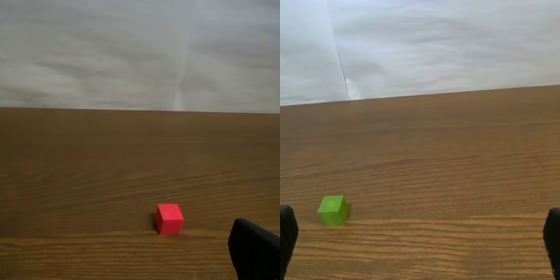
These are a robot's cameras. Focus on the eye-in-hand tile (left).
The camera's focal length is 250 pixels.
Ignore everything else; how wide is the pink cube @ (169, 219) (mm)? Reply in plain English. The real width of the pink cube @ (169, 219) is roughly 36 mm.
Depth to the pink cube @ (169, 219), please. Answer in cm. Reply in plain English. In this image, the depth of the pink cube @ (169, 219) is roughly 30.6 cm.
